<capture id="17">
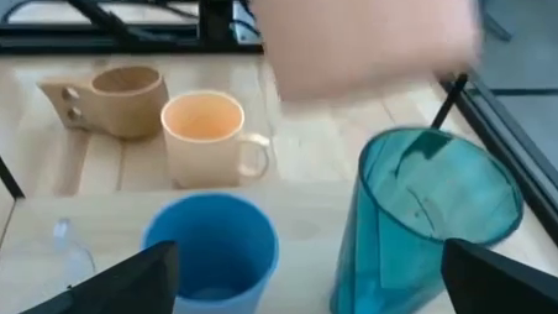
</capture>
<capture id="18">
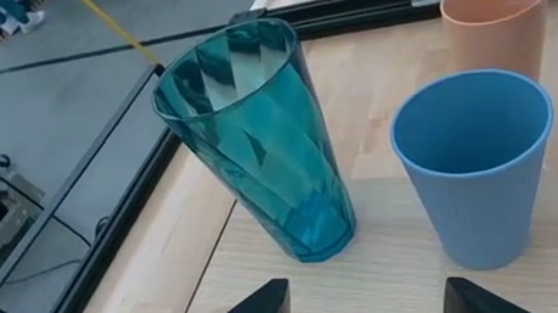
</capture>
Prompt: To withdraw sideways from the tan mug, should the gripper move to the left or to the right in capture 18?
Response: left

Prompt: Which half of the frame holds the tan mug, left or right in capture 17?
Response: left

